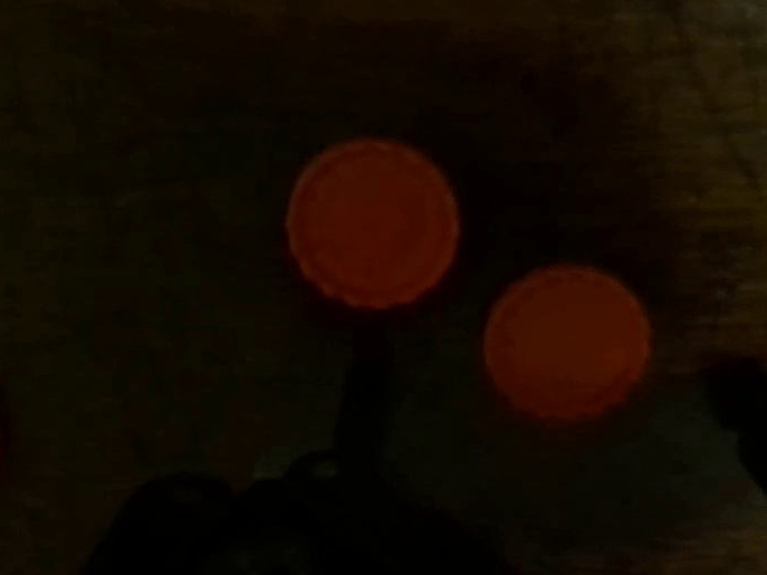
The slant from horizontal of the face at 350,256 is 4°.
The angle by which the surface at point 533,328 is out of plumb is 82°.
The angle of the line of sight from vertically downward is 24°.
